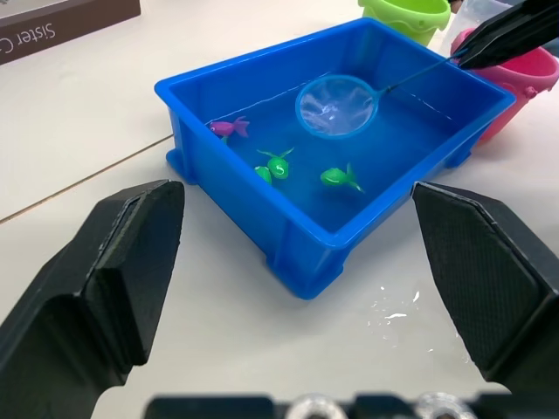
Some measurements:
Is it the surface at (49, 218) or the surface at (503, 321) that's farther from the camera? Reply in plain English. The surface at (49, 218) is further away.
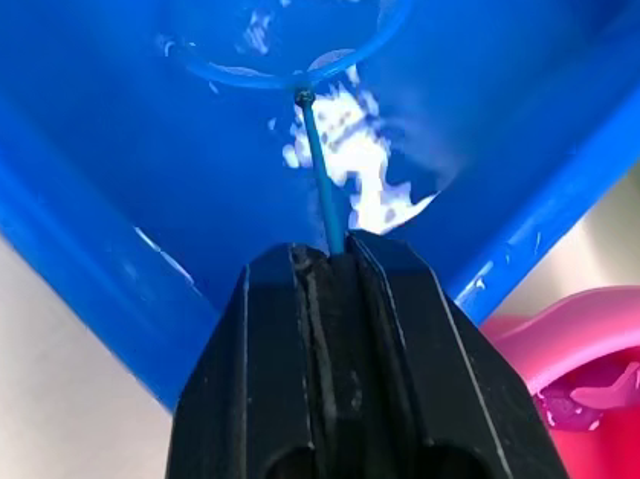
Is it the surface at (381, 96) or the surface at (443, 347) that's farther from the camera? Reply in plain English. The surface at (381, 96) is further away.
